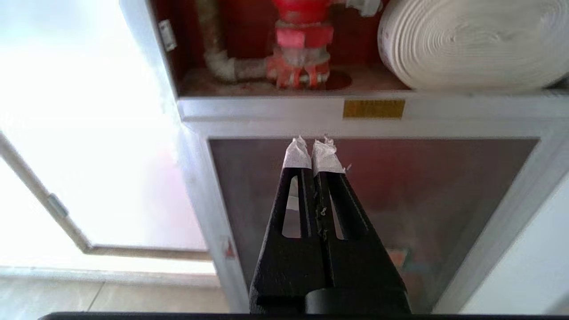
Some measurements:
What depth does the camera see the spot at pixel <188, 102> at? 0.469 m
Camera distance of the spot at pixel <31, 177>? 0.944 m
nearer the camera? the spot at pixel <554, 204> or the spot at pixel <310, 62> the spot at pixel <310, 62>
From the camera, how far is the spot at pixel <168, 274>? 1.202 m
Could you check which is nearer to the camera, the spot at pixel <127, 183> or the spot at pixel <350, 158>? the spot at pixel <350, 158>
